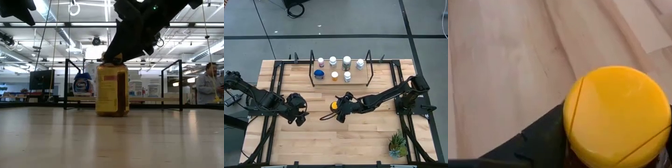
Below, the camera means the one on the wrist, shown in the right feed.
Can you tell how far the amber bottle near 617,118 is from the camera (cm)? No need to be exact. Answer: ~9 centimetres
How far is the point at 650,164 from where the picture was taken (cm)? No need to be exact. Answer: ~10 centimetres
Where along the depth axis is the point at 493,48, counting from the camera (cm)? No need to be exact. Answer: ~30 centimetres
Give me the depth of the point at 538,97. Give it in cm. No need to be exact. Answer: ~26 centimetres
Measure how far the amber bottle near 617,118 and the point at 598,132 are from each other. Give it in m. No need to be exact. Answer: ~0.01 metres
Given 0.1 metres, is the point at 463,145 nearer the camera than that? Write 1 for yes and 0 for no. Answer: 0
